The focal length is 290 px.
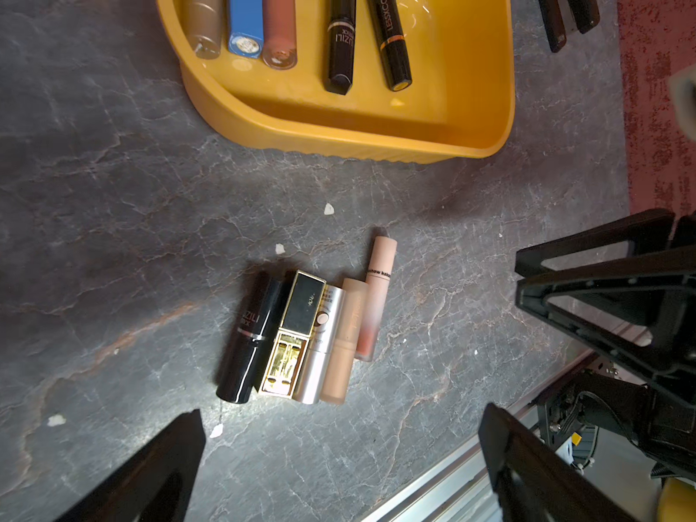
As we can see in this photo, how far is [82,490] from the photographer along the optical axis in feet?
0.500

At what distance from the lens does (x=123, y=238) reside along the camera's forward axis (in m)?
0.161

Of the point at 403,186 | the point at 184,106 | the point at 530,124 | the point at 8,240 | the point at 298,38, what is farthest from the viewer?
the point at 530,124

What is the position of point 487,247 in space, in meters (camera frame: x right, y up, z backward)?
(0.154, 0.014, -0.328)

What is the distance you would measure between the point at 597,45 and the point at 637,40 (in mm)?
160

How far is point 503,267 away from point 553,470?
0.306 meters

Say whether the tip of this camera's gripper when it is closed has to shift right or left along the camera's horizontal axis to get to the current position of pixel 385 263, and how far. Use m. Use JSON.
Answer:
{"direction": "right", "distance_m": 0.032}

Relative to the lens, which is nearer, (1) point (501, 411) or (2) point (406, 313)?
(1) point (501, 411)

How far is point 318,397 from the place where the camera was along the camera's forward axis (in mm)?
201

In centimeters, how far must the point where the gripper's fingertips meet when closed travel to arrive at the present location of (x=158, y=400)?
13.5

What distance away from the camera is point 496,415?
89 mm

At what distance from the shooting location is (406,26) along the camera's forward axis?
25.9 centimetres

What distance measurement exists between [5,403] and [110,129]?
0.451 ft

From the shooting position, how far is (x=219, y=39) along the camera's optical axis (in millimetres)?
169

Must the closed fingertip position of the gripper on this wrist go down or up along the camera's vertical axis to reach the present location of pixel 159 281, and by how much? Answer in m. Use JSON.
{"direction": "up", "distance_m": 0.039}

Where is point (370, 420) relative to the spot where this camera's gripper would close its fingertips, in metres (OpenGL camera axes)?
(0.020, -0.076, -0.152)

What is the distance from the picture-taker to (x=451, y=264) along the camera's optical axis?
298 millimetres

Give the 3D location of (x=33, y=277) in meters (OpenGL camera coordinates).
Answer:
(-0.157, -0.008, -0.143)

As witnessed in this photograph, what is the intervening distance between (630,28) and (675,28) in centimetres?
6.4

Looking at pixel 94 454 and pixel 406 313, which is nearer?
pixel 94 454

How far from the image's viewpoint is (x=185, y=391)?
17.8 centimetres

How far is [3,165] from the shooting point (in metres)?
0.137

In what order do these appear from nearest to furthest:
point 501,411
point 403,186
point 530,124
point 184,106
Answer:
1. point 501,411
2. point 184,106
3. point 403,186
4. point 530,124

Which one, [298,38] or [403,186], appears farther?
[403,186]

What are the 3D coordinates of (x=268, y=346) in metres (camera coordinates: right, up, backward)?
(-0.050, -0.050, -0.183)

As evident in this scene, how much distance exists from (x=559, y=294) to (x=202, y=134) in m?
0.223

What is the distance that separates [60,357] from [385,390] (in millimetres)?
218
